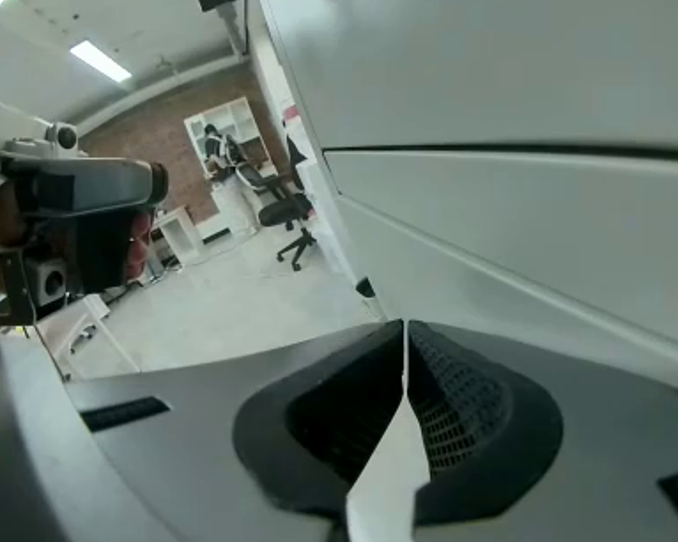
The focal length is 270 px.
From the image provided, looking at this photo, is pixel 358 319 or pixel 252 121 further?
pixel 252 121

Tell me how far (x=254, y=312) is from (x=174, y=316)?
1.14 metres

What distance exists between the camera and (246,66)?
3.52 meters

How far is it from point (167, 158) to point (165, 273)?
175.1 centimetres

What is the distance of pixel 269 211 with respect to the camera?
2.29 metres

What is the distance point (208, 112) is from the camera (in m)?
3.72

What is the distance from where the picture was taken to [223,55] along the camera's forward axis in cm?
336.1

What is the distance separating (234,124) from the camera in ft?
12.75

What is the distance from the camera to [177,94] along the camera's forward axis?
3.52 metres

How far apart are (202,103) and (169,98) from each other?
57.1 cm

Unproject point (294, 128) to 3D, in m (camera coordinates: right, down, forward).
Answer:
(-0.254, -0.707, 1.262)

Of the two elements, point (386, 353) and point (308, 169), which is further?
point (308, 169)

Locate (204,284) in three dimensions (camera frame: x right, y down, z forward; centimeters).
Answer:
(-148.8, 18.9, 303.0)

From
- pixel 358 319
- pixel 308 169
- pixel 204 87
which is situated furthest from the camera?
pixel 204 87

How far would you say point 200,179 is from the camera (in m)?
4.07

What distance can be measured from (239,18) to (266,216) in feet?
9.41

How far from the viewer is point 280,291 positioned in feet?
7.23
